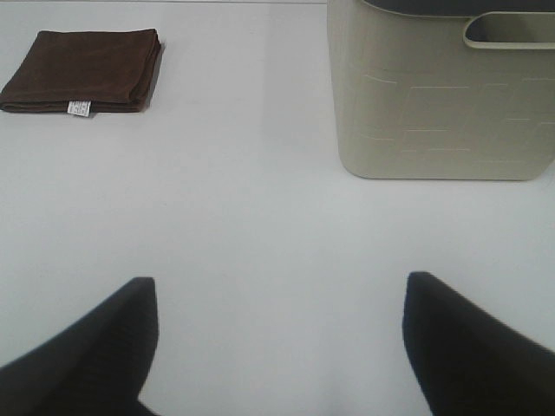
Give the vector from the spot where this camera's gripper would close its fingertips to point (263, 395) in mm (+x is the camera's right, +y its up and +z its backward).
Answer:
(-11, -121, -208)

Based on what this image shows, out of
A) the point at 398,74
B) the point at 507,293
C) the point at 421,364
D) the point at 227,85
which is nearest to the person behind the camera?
the point at 421,364

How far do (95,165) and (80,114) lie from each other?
0.083 metres

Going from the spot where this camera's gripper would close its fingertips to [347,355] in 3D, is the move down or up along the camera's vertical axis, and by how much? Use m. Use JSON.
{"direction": "down", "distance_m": 0.098}

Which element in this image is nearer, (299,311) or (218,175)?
(299,311)

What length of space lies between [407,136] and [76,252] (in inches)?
12.67

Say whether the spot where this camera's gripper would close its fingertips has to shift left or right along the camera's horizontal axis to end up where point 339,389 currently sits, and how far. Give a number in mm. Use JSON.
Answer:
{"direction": "right", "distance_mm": 47}

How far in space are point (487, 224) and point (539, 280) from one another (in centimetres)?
6.6

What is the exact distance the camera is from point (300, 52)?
60.3 centimetres

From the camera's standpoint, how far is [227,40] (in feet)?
2.035

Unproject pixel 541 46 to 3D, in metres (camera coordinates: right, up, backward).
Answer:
(0.187, 0.104, -0.310)

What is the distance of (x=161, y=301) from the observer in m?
0.375

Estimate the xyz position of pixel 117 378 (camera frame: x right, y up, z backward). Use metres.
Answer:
(-0.034, -0.039, -0.093)

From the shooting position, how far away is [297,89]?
55.3cm

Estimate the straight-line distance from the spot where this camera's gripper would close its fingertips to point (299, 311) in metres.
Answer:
0.259

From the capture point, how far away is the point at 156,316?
119mm

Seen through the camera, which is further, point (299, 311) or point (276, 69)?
point (276, 69)

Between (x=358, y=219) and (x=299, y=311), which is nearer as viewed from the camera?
(x=299, y=311)

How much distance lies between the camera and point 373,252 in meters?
0.405

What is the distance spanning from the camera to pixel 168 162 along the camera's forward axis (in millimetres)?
476

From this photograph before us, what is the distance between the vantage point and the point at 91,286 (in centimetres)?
38.4

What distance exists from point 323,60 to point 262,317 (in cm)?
37.2

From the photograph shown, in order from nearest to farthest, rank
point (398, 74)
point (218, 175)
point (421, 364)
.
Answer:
point (421, 364) → point (398, 74) → point (218, 175)

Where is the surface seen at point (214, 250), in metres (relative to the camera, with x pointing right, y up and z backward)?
(-0.059, -0.054, -0.406)

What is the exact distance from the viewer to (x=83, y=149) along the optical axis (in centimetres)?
48.7

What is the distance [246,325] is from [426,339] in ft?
0.898

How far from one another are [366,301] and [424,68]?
0.196 metres
